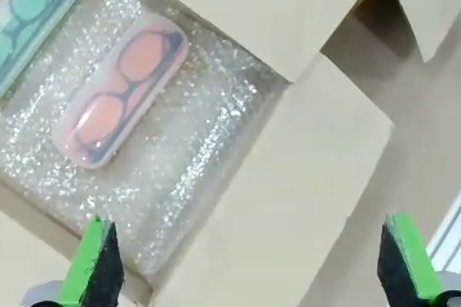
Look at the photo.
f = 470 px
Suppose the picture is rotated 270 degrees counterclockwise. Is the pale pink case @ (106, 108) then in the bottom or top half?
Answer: Top
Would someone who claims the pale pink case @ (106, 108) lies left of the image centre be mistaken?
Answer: No
